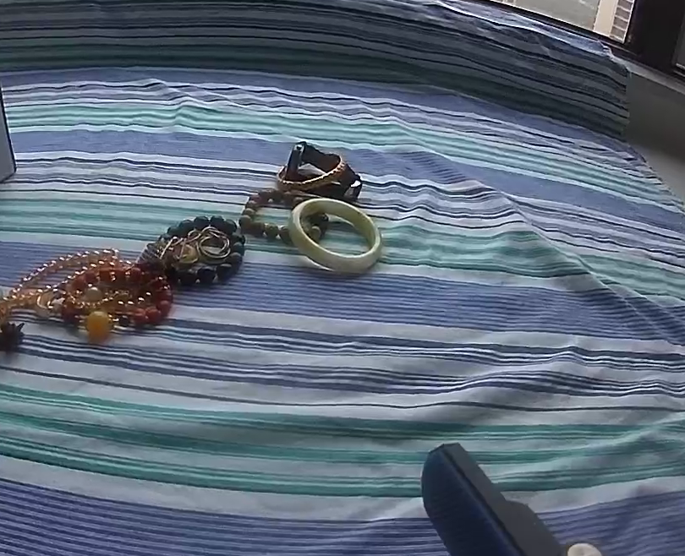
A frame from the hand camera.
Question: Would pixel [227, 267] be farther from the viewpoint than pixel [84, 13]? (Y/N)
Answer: N.

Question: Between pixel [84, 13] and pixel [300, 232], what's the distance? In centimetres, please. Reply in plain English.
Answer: My estimate is 52.6 cm.

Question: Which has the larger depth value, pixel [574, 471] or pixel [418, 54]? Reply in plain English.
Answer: It's pixel [418, 54].

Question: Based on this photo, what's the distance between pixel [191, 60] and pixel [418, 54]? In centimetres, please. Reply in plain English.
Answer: That's roughly 33.0 cm.

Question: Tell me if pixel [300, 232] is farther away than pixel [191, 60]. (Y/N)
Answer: N.

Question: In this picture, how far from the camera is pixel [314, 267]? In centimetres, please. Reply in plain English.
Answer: I'd estimate 39.8 cm.

